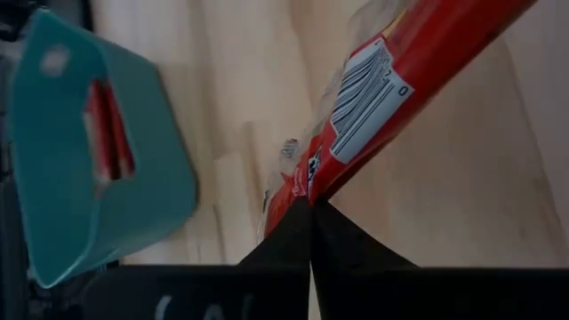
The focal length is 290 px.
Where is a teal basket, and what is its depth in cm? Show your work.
Position in the image: (76, 229)
Edge pixels: (13, 155), (174, 122)
Size in the image = sqrt((174 - 13)^2 + (155 - 122)^2) = 164 px
Real size: about 20.3 cm
Distance = focal length * real size / size in the image = 290 * 20.3 / 164 = 35.9 cm
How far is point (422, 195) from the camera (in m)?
0.202
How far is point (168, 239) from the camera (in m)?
0.370
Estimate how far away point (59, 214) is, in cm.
35.3
